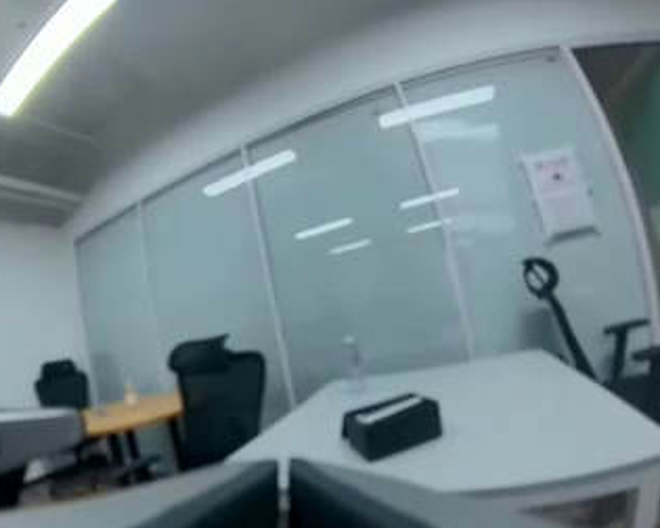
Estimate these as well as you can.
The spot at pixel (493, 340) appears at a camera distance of 1587 millimeters.
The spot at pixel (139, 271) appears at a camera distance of 2367 millimeters.
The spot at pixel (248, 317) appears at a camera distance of 2016 millimeters.
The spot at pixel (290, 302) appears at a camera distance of 1946 millimeters.
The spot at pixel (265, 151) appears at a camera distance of 2128 millimeters.
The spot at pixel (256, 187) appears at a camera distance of 2113 millimeters.
